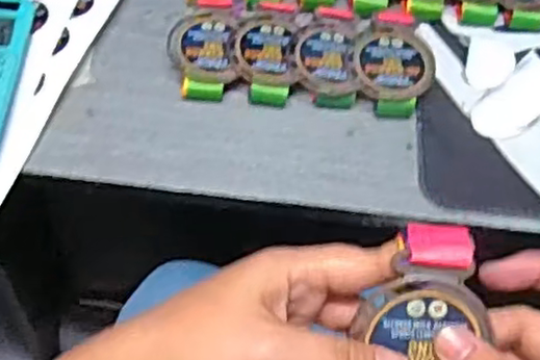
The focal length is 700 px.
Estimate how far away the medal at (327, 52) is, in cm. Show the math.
Opposite edges: (329, 19), (329, 96)
True size ≈ 5.4 cm
Size in the image = 96 - 19 = 77 px
Depth = focal length · true size / size in the image = 700 · 5.4 / 77 = 49.1 cm
